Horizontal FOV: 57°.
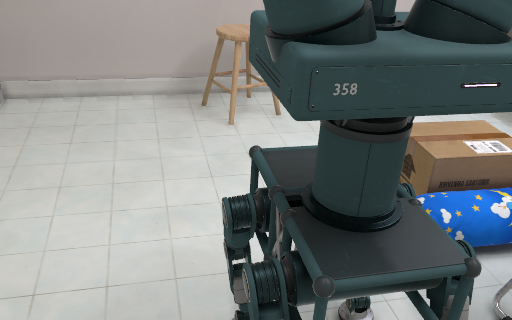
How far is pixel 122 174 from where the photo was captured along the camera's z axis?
1982mm

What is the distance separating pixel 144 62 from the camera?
2.743m

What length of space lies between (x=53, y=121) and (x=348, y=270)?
206.1 centimetres

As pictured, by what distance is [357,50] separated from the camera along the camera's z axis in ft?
2.110

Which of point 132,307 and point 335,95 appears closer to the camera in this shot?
point 335,95

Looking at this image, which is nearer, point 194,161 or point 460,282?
point 460,282

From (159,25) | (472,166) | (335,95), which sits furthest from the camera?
(159,25)

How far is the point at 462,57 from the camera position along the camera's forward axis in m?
0.673

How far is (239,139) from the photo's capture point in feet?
7.692

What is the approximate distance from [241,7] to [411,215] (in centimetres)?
209.1

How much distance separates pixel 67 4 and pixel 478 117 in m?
2.381

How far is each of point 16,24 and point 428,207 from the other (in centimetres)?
222.4

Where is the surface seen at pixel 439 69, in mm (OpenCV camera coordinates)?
(259, -128, 672)

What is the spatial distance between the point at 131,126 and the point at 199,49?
67.3cm

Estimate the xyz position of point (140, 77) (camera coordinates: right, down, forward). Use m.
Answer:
(-0.674, -0.481, 2.778)

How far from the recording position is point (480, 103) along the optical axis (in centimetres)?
71.6

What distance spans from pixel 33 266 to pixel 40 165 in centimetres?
67.1

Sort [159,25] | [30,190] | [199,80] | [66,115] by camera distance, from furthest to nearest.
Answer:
[199,80] → [159,25] → [66,115] → [30,190]

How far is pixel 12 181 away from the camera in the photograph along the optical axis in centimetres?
188.8

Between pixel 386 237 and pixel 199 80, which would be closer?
pixel 386 237

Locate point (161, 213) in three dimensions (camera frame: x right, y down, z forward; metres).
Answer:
(-0.347, 0.196, 1.747)

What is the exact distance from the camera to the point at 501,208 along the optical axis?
1599 millimetres

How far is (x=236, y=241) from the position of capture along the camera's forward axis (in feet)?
3.688
